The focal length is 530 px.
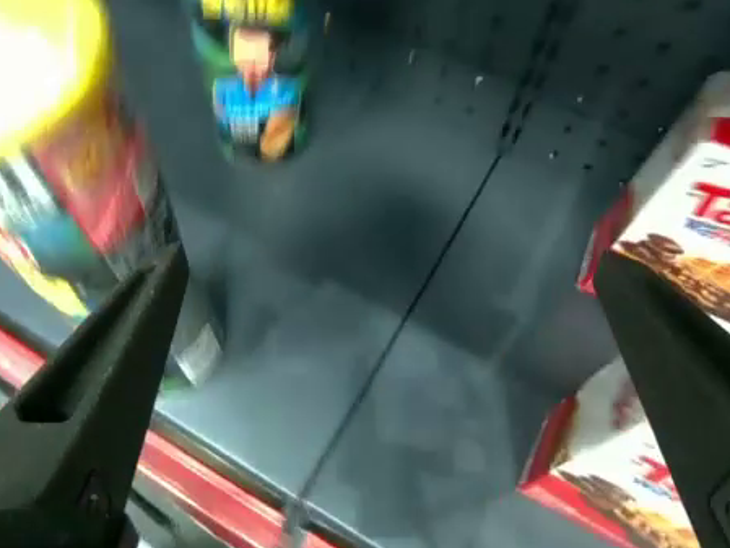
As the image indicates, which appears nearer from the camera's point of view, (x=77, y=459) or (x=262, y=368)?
(x=77, y=459)

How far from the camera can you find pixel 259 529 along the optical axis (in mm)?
283

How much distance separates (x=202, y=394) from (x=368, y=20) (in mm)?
289

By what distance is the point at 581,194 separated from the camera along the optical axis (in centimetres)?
40.2

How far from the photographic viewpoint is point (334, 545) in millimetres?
268

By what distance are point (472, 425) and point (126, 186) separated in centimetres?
22.5

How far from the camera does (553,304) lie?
35.1cm

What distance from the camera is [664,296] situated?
10.3 centimetres

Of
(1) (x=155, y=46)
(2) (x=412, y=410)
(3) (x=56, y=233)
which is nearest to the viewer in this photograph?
(3) (x=56, y=233)

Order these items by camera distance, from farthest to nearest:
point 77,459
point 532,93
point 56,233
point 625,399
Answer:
1. point 532,93
2. point 625,399
3. point 56,233
4. point 77,459

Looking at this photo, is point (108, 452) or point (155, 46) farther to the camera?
point (155, 46)

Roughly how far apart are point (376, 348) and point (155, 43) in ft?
1.16

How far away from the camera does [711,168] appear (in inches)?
10.43

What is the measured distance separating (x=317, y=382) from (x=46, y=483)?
251 millimetres

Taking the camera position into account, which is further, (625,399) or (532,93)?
(532,93)

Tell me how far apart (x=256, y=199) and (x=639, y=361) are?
1.042ft

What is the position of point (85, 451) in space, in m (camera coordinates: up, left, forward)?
(-0.025, 0.040, 0.074)

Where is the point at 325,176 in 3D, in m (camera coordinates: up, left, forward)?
(0.073, 0.029, 0.397)

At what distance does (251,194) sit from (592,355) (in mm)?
256

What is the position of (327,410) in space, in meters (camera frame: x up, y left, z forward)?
(-0.078, 0.022, 0.303)

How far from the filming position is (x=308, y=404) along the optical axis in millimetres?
305

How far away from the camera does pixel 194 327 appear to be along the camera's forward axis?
254mm

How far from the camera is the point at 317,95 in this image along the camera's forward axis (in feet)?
1.45
